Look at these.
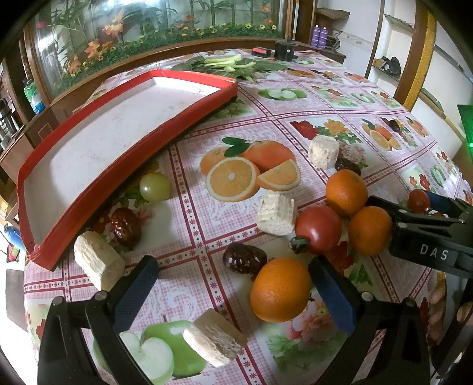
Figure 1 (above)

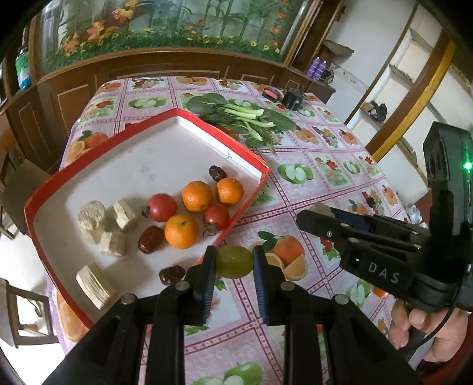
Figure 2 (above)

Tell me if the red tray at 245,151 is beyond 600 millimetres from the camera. no
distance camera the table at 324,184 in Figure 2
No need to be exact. 332 millimetres
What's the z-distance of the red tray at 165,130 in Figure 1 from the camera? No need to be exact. 142 millimetres
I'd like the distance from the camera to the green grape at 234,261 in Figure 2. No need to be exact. 107 millimetres
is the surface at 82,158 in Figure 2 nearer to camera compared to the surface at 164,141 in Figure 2 yes
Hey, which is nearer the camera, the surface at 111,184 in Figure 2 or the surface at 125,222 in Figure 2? the surface at 125,222 in Figure 2
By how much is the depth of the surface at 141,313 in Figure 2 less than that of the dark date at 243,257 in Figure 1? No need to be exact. 38 millimetres
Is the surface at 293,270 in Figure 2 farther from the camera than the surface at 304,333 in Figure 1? yes
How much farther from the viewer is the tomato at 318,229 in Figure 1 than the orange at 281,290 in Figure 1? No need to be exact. 23 millimetres
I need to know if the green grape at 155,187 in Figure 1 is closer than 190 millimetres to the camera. yes
